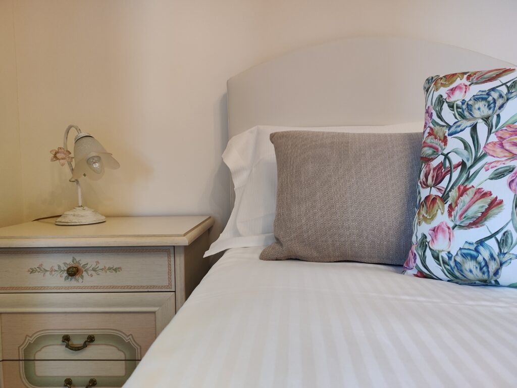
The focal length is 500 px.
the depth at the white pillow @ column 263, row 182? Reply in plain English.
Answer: Looks like 149 centimeters.
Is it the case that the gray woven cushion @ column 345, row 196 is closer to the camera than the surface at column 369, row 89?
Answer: Yes
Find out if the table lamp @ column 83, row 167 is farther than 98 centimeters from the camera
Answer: Yes
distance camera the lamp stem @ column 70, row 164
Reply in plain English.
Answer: Approximately 169 centimeters.
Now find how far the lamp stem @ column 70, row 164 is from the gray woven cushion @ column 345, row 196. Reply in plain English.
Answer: Best guess: 98 centimeters.
